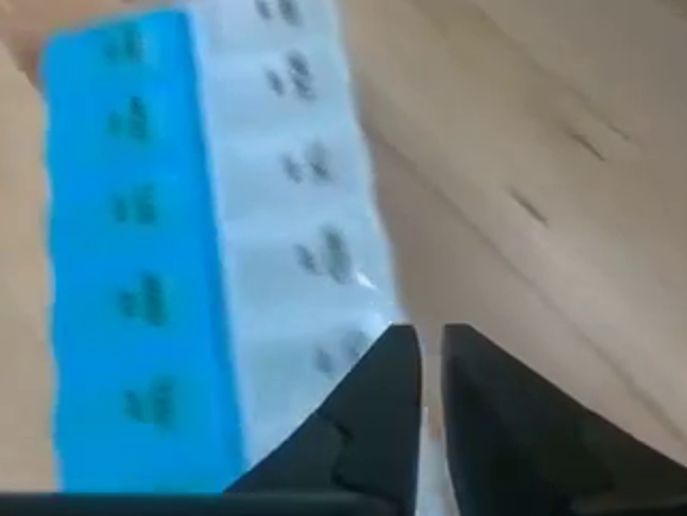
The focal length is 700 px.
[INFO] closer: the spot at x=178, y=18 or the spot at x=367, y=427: the spot at x=367, y=427
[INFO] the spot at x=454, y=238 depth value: 20.7cm
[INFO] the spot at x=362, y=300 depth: 17.0cm
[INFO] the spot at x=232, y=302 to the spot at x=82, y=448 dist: 5.0cm
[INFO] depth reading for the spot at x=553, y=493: 6.0cm
